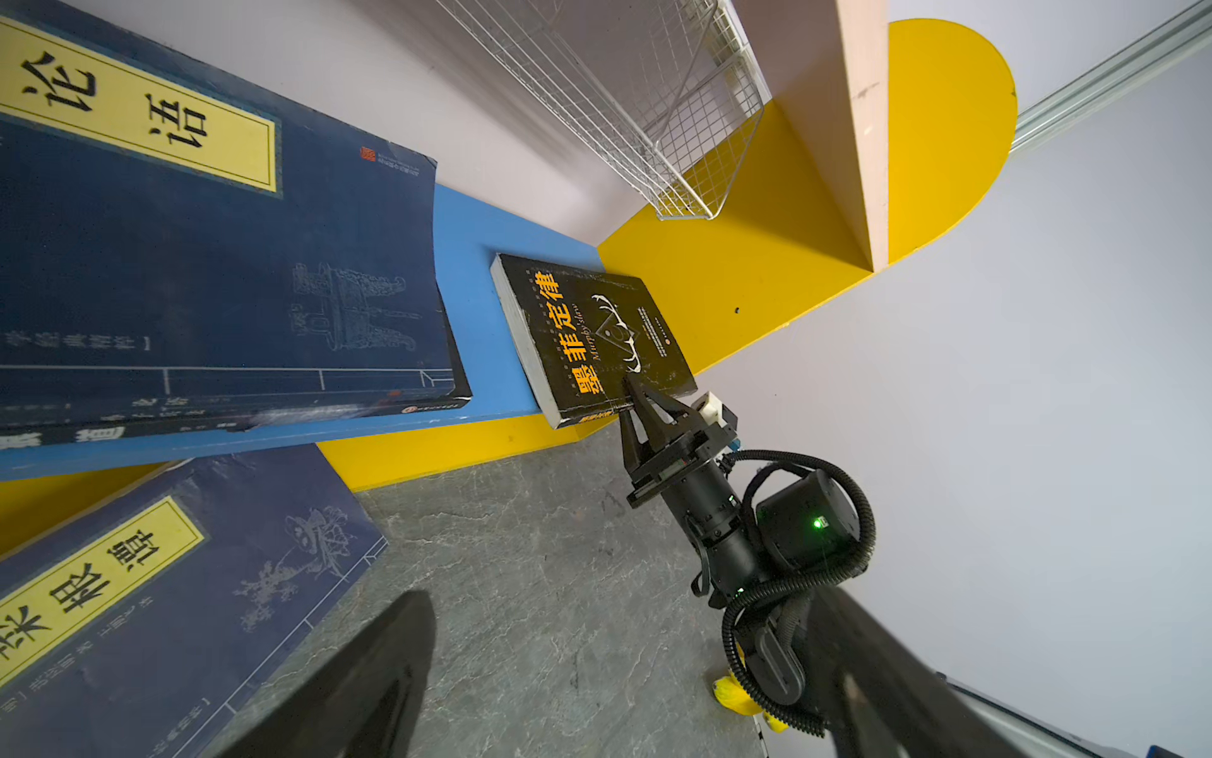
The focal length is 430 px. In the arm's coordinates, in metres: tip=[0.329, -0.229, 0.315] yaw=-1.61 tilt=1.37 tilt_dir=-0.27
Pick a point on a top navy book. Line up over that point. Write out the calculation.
Top navy book: at (216, 230)
Going straight down, the gripper lands at: (196, 756)
Error right in the image: about -0.119 m, ignoring height (the point only appears right of the landing spot because of the viewpoint)
Error up in the image: about 0.130 m
Image right, in the arm's axes = (cos(yaw), sin(yaw)) = (cos(-1.61), sin(-1.61)) = (-0.039, -0.999)
Image up, in the arm's axes = (-sin(yaw), cos(yaw)) = (0.999, -0.039)
Move = error right * image right + error up * image up = -0.119 * (-0.039, -0.999) + 0.130 * (0.999, -0.039) = (0.135, 0.114) m
Target = tip + move = (0.329, -0.229) + (0.135, 0.114) = (0.464, -0.115) m
Length of the move = sqrt(0.135^2 + 0.114^2) = 0.177 m
Lined up before the move (within 0.02 m)? 0.177 >= 0.02, so no
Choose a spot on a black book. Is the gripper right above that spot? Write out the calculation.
Black book: at (591, 333)
Going straight down, the gripper lands at: (196, 756)
Error right in the image: about 0.104 m
Error up in the image: about 0.279 m
Image right, in the arm's axes = (cos(yaw), sin(yaw)) = (cos(-1.61), sin(-1.61)) = (-0.039, -0.999)
Image up, in the arm's axes = (-sin(yaw), cos(yaw)) = (0.999, -0.039)
Move = error right * image right + error up * image up = 0.104 * (-0.039, -0.999) + 0.279 * (0.999, -0.039) = (0.275, -0.115) m
Target = tip + move = (0.329, -0.229) + (0.275, -0.115) = (0.604, -0.344) m
Length of the move = sqrt(0.275^2 + (-0.115)^2) = 0.298 m
Lined up (within 0.02 m)? 0.298 >= 0.02, so no
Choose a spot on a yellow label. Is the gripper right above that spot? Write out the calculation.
Yellow label: at (107, 112)
Going straight down, the gripper lands at: (196, 756)
Error right in the image: about -0.161 m
Error up in the image: about 0.139 m
Image right, in the arm's axes = (cos(yaw), sin(yaw)) = (cos(-1.61), sin(-1.61)) = (-0.039, -0.999)
Image up, in the arm's axes = (-sin(yaw), cos(yaw)) = (0.999, -0.039)
Move = error right * image right + error up * image up = -0.161 * (-0.039, -0.999) + 0.139 * (0.999, -0.039) = (0.145, 0.155) m
Target = tip + move = (0.329, -0.229) + (0.145, 0.155) = (0.474, -0.074) m
Length of the move = sqrt(0.145^2 + 0.155^2) = 0.212 m
Lined up (within 0.02 m)? 0.212 >= 0.02, so no
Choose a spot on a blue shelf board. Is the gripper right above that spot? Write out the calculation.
Blue shelf board: at (477, 232)
Going straight down, the gripper lands at: (196, 756)
Error right in the image: about -0.018 m, ignoring height (the point only appears right of the landing spot because of the viewpoint)
Error up in the image: about 0.322 m
Image right, in the arm's axes = (cos(yaw), sin(yaw)) = (cos(-1.61), sin(-1.61)) = (-0.039, -0.999)
Image up, in the arm's axes = (-sin(yaw), cos(yaw)) = (0.999, -0.039)
Move = error right * image right + error up * image up = -0.018 * (-0.039, -0.999) + 0.322 * (0.999, -0.039) = (0.322, 0.005) m
Target = tip + move = (0.329, -0.229) + (0.322, 0.005) = (0.651, -0.224) m
Length of the move = sqrt(0.322^2 + 0.005^2) = 0.322 m
Lined up (within 0.02 m)? 0.322 >= 0.02, so no
